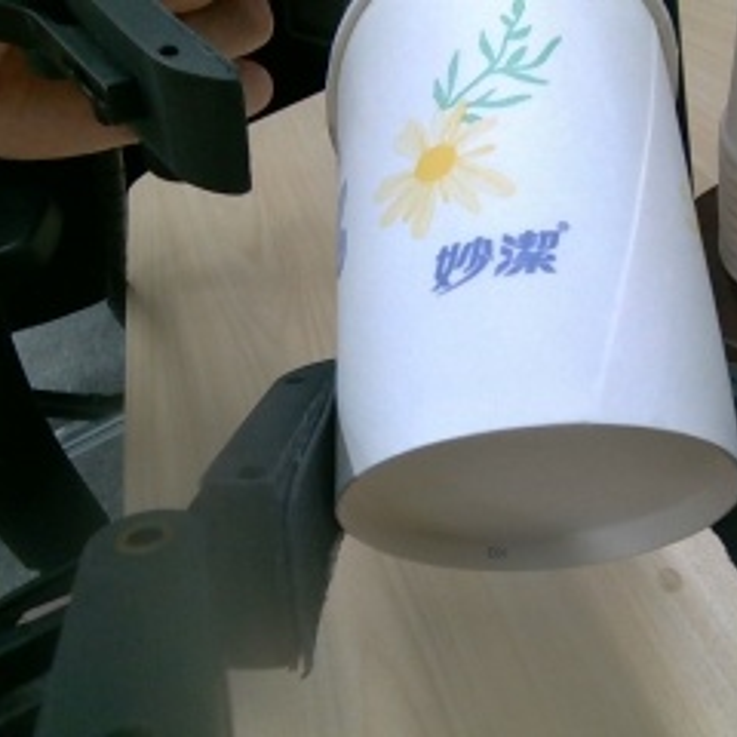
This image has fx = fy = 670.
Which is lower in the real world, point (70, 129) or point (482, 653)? Point (482, 653)
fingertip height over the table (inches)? About 3.3 in
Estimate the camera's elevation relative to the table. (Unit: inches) About 6.7 in
